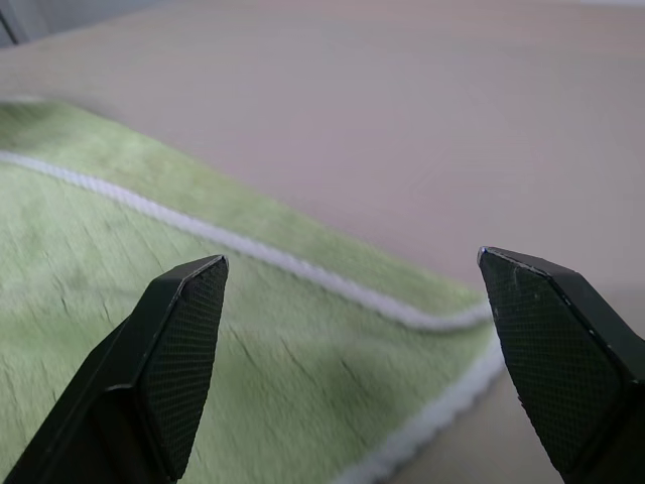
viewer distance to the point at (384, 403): 132mm
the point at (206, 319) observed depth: 87mm
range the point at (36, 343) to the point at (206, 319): 128mm
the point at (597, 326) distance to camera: 63mm
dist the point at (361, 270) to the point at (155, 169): 173mm
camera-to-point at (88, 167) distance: 288mm
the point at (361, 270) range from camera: 179mm
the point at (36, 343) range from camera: 168mm
